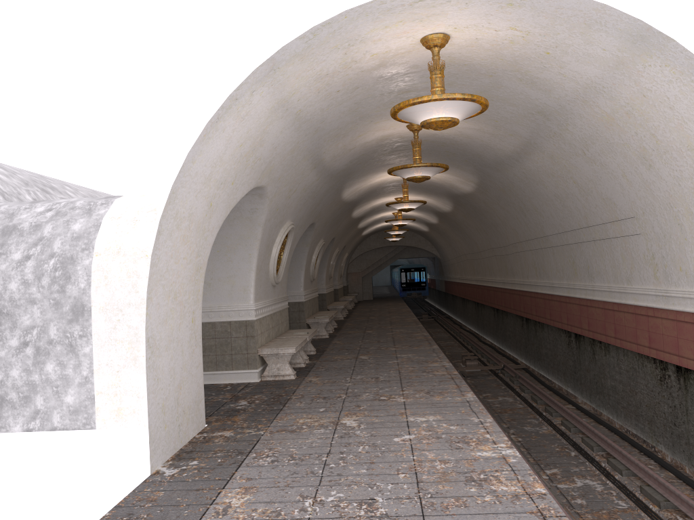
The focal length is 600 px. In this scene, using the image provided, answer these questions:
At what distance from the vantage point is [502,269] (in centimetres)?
1757

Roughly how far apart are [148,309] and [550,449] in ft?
21.3

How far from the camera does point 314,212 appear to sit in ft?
43.2

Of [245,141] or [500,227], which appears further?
[500,227]

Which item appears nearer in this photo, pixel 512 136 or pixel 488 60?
pixel 488 60

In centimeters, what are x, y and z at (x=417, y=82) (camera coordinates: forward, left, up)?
(762, -90, 226)

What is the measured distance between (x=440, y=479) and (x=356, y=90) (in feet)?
15.3

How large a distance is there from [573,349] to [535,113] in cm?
562

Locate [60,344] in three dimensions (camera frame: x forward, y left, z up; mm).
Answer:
(6874, 3275, -973)

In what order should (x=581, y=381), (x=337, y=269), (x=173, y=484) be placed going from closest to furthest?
(x=173, y=484) → (x=581, y=381) → (x=337, y=269)

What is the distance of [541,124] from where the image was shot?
8.30 m

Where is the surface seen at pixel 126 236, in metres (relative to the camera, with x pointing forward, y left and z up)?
(7.06, 2.59, 0.27)

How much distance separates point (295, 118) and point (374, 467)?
400 centimetres

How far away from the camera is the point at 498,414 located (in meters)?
11.2

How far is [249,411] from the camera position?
7361mm

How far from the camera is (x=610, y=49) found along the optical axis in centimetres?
561

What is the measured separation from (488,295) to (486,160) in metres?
9.67

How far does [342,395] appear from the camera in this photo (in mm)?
8056

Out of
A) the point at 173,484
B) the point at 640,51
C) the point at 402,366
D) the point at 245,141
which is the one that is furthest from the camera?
the point at 402,366

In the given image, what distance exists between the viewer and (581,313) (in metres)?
10.8

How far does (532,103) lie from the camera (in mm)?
7752

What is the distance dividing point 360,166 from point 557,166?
13.8ft

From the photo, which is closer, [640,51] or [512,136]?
[640,51]
